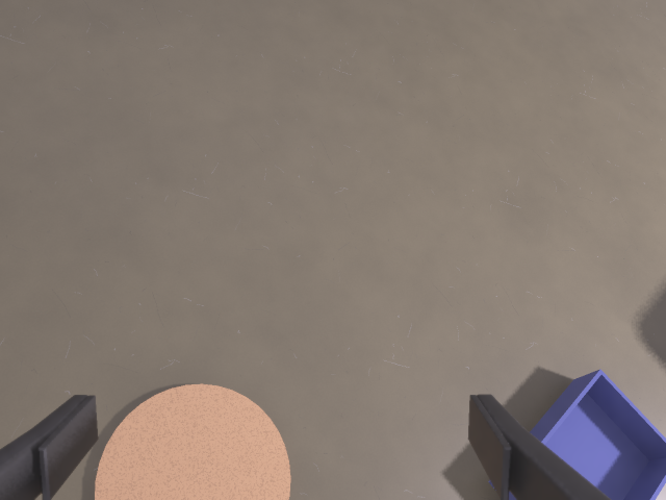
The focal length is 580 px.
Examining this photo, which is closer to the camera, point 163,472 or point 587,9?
point 163,472

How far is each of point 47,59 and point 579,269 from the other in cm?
37.7

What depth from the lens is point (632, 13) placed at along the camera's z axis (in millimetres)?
572

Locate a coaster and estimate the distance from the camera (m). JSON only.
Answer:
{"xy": [195, 450], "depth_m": 0.277}

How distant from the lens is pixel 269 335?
31.8cm

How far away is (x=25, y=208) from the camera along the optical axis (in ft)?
1.02

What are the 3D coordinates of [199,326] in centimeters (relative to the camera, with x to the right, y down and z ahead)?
(-7.2, 4.1, 30.9)

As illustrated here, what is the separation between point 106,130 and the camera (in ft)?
1.14

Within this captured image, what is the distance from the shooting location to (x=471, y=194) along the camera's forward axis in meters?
0.41

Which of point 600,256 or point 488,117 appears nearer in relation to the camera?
point 600,256

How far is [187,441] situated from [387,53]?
31.8 centimetres

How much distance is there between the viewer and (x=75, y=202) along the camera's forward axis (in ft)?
1.05

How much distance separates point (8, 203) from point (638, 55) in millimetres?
537

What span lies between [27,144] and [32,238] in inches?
2.41

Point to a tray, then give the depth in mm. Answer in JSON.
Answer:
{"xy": [607, 440], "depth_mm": 346}

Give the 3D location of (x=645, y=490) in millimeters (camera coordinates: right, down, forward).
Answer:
(173, 133, 323)

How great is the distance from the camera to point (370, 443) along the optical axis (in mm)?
308

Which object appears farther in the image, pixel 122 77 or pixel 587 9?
pixel 587 9

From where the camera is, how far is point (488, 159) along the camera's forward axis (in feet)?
1.40
